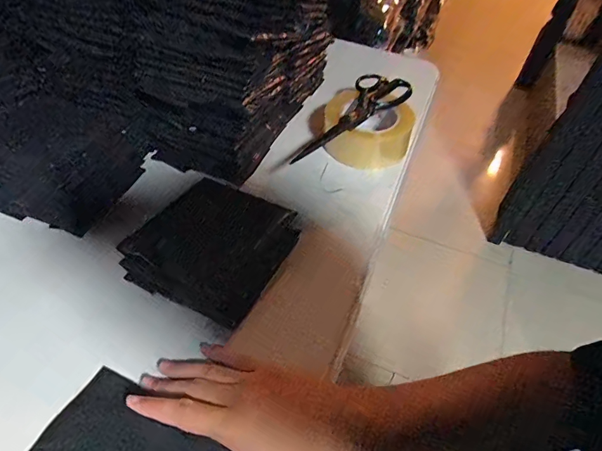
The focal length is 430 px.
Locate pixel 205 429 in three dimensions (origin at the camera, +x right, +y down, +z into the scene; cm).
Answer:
(-7.1, 15.2, 31.7)

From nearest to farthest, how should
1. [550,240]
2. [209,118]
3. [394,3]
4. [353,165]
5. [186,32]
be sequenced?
[186,32] < [209,118] < [353,165] < [394,3] < [550,240]

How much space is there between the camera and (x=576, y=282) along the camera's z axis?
1416mm

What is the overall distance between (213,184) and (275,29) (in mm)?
183

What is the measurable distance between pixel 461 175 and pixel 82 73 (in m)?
1.18

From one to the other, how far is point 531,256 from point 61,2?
1.46 m

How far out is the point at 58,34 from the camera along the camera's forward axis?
471 mm

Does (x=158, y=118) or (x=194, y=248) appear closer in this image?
(x=194, y=248)

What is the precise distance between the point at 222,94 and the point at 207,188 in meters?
0.11

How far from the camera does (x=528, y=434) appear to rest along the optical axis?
0.42 m

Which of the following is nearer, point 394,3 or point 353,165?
point 353,165

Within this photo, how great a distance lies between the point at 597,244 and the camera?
1296mm

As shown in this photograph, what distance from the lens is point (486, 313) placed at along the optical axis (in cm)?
149.1

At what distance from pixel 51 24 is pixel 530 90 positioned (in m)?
1.24

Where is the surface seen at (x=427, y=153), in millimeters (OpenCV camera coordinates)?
(401, -228, 1346)

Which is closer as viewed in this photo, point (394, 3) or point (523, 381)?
point (523, 381)

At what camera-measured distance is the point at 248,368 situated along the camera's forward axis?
0.37m

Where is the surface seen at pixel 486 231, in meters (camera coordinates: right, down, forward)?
(0.647, 0.021, 1.486)

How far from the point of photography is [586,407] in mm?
396

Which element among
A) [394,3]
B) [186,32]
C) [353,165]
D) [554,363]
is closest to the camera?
[554,363]

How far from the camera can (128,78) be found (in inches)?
19.54

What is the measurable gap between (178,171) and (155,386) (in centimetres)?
29.3

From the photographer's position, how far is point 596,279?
4.603 ft
